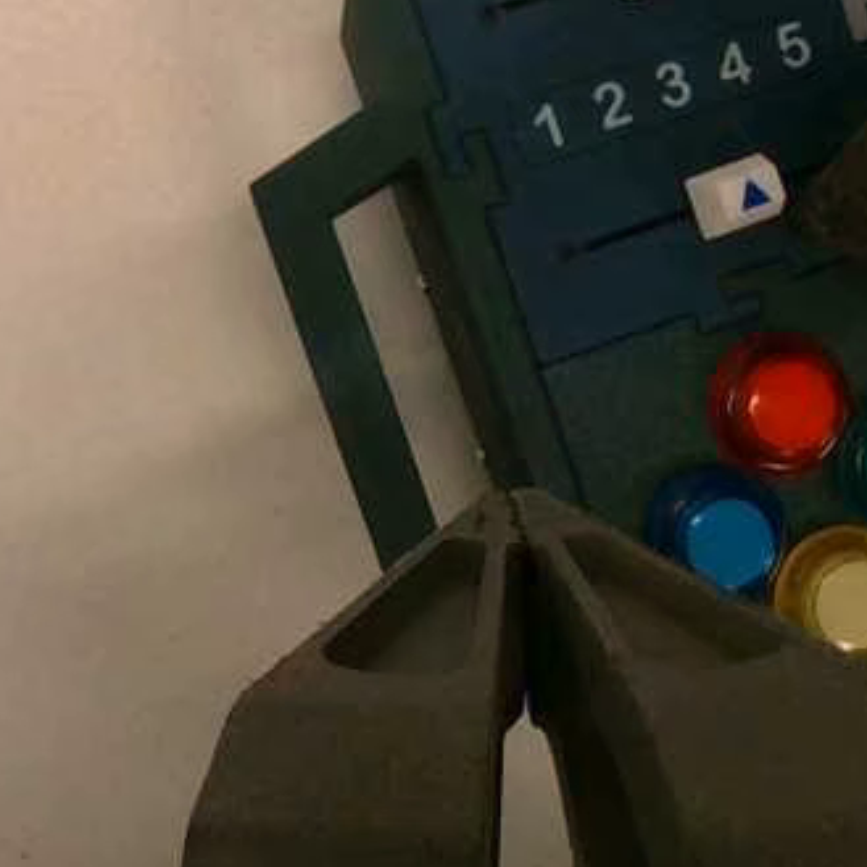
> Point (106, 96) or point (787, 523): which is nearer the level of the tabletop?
Point (106, 96).
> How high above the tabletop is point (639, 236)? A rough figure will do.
~87 millimetres.
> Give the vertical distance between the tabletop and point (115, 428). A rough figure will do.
~0 millimetres.
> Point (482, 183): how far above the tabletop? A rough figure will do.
~87 millimetres.
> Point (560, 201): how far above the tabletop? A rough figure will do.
~88 millimetres.
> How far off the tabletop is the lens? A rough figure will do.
~337 millimetres.
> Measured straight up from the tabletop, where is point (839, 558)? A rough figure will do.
~92 millimetres.
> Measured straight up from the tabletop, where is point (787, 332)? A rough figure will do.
~88 millimetres.
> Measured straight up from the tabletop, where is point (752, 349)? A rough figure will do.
~90 millimetres.
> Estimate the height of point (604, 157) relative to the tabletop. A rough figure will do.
~88 millimetres.
